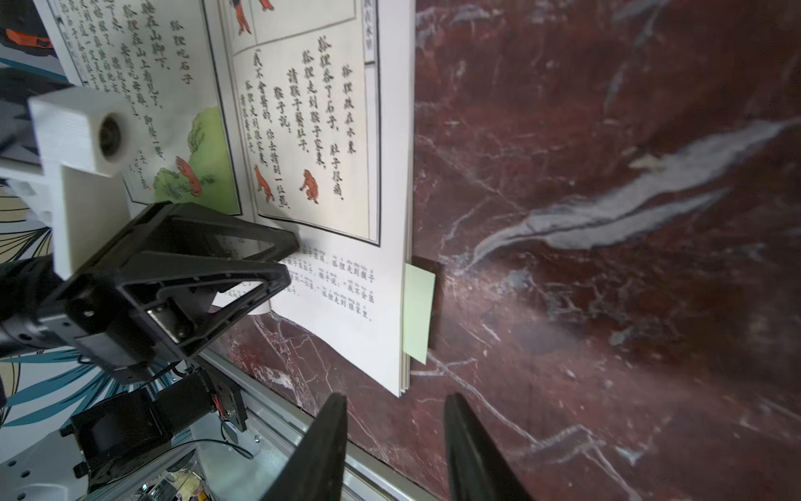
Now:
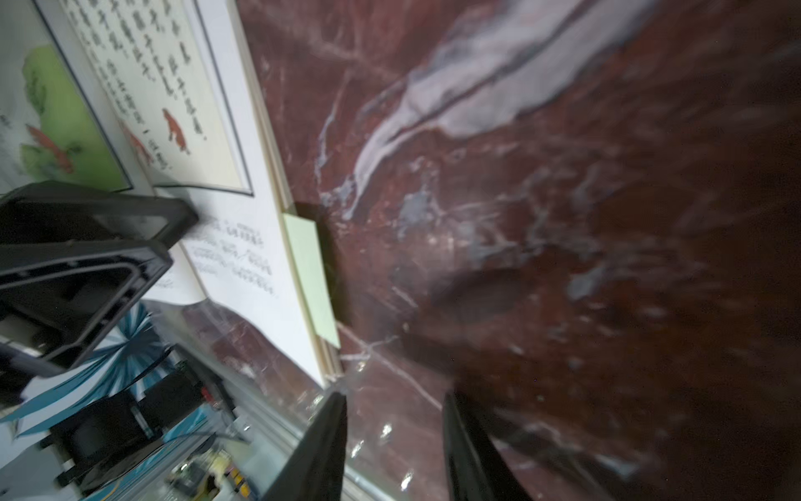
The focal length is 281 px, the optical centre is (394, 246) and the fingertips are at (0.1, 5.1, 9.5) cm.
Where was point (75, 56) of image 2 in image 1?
[231, 118]
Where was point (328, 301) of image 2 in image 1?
[427, 328]
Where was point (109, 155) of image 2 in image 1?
[232, 188]
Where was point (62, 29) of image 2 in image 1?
[228, 99]
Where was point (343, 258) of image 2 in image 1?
[444, 300]
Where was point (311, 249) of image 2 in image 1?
[425, 291]
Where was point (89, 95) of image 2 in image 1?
[232, 145]
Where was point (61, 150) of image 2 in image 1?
[198, 179]
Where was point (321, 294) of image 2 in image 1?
[423, 323]
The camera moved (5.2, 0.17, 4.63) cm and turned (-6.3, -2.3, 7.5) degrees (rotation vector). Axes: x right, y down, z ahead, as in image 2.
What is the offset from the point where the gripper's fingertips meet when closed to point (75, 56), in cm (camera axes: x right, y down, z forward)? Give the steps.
Match in image 1: (231, 118)
Lens distortion: small
Without the rotation = (231, 118) rotated by (6.3, 2.3, -7.5) degrees = (220, 105)
Shift in x = 220 - 75 = 145 px
Pixels from centre = 220 - 394 = -174 px
Depth = (focal length * move right - pixels from centre * move ahead) / shift = (281 * 5.2 - (-174) * 4.63) / 145 = (1461.2 - (-805.62)) / 145 = 2266.82 / 145 = 15.6 cm
Right of the camera ~ -17.8 cm
Down from the camera ~ -9.8 cm
Offset = (right, down, depth) - fingertips = (-17.8, -9.8, 15.6) - (0.1, 5.1, 9.5) = (-17.9, -14.9, 6.1) cm
Would the fingertips close on that exact spot? no
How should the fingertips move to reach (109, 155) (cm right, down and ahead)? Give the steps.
Match in image 1: (232, 188)
Lens distortion: small
Without the rotation = (232, 188) rotated by (6.3, 2.3, -7.5) degrees = (235, 178)
Shift in x = 235 - 109 = 126 px
Pixels from centre = 235 - 394 = -159 px
Depth = (focal length * move right - pixels from centre * move ahead) / shift = (281 * 5.2 - (-159) * 4.63) / 126 = (1461.2 - (-736.17)) / 126 = 2197.37 / 126 = 17.4 cm
Right of the camera ~ -17.7 cm
Down from the camera ~ -5.3 cm
Offset = (right, down, depth) - fingertips = (-17.7, -5.3, 17.4) - (0.1, 5.1, 9.5) = (-17.8, -10.4, 7.9) cm
Would the fingertips close on that exact spot? no
